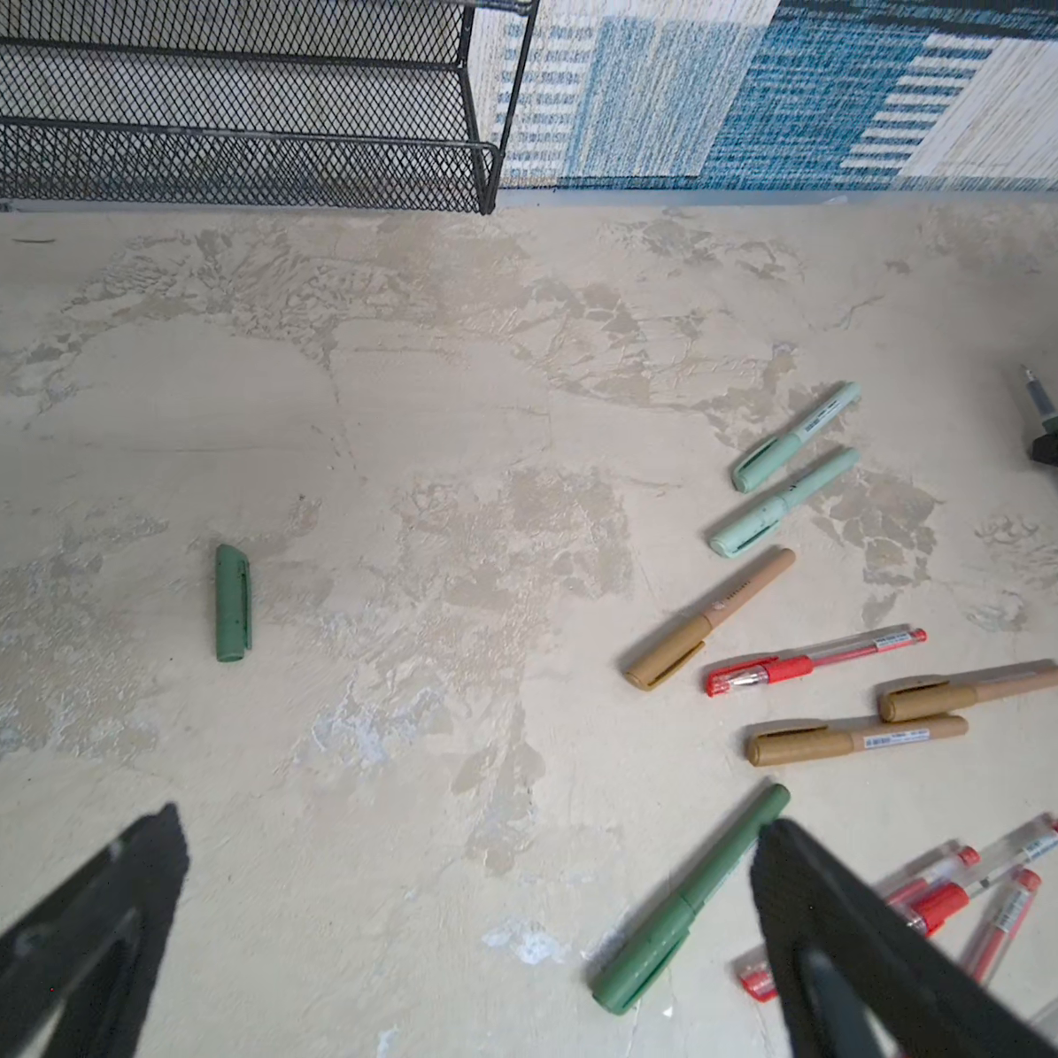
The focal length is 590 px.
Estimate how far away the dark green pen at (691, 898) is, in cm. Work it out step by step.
Real span ~ 13.4 cm
Edges: (603, 1006), (784, 787)
Span in pixels = sqrt((784 - 603)**2 + (1006 - 787)**2) = 284 px
Depth = focal length * real span / span in pixels = 590 * 13.4 / 284 = 27.8 cm
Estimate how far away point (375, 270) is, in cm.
42.4
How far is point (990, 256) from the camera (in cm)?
52.7
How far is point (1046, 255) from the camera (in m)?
0.538
